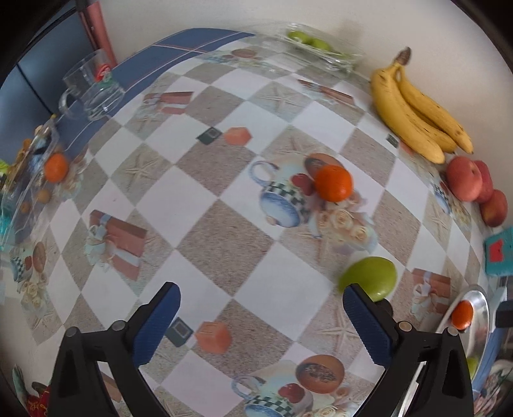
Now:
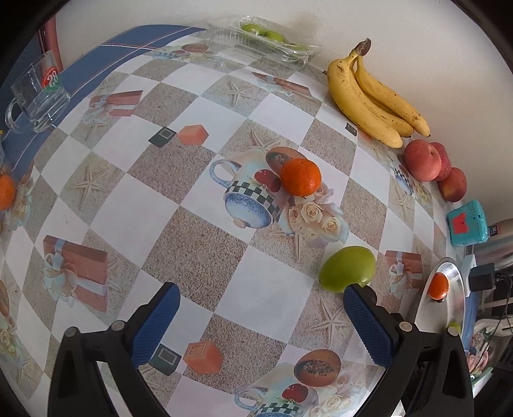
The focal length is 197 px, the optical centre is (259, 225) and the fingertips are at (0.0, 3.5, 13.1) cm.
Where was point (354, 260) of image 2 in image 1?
[374, 270]
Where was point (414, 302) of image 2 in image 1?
[434, 328]
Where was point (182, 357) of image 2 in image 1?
[194, 332]
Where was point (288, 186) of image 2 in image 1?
[320, 191]
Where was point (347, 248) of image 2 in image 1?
[370, 258]
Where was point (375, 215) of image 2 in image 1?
[407, 230]
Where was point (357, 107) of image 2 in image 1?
[399, 118]
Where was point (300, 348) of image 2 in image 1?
[307, 348]
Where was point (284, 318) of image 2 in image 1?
[297, 316]
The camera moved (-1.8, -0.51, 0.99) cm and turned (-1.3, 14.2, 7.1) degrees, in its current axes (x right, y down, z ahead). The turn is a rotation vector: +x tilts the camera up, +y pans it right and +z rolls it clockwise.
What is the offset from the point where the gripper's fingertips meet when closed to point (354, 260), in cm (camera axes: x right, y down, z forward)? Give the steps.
Same point in image 1: (374, 270)
Lens distortion: too large to triangulate
Estimated depth ~ 14.5 cm
Right of the camera ~ 7.7 cm
Down from the camera ~ 2.8 cm
Offset = (right, down, depth) - fingertips = (7.7, 2.8, 14.5) - (0.0, 3.5, 13.1) = (7.7, -0.7, 1.4) cm
If I closed now, would that point be between the fingertips? no
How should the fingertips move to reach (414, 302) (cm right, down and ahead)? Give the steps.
Same point in image 1: (434, 328)
Lens distortion: too large to triangulate
Estimated depth ~ 19.1 cm
Right of the camera ~ 21.0 cm
Down from the camera ~ 10.4 cm
Offset = (right, down, depth) - fingertips = (21.0, 10.4, 19.1) - (0.0, 3.5, 13.1) = (21.0, 6.9, 6.0) cm
If I closed now, would that point be between the fingertips? no
